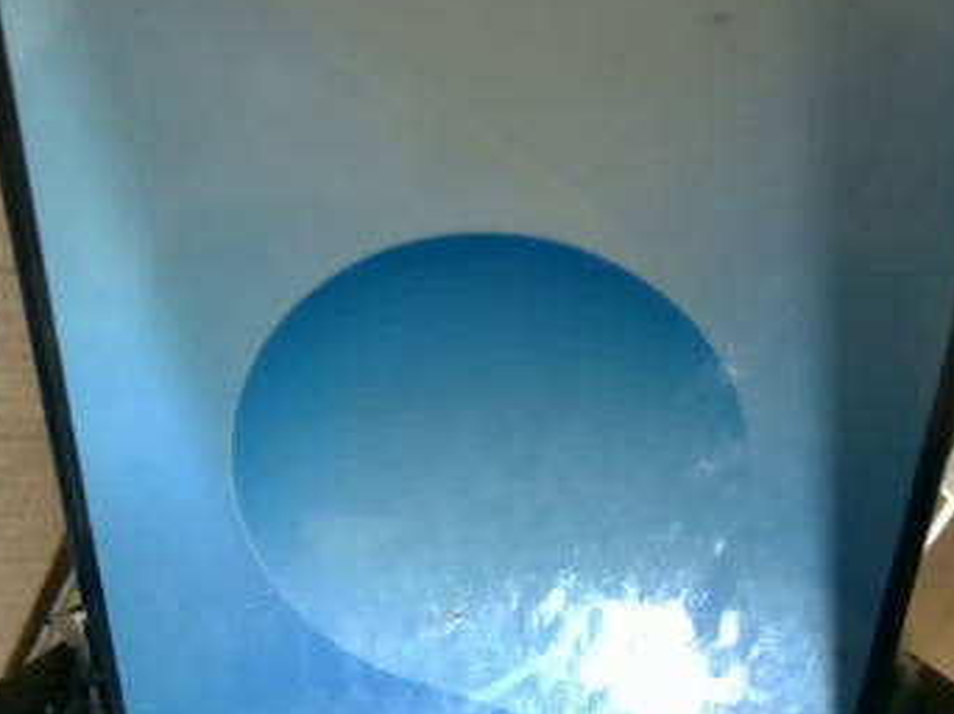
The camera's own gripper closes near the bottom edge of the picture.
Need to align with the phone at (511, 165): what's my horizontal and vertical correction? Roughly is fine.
Right 0.00 meters, up 0.06 meters.
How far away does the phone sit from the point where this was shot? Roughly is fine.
0.06 meters.
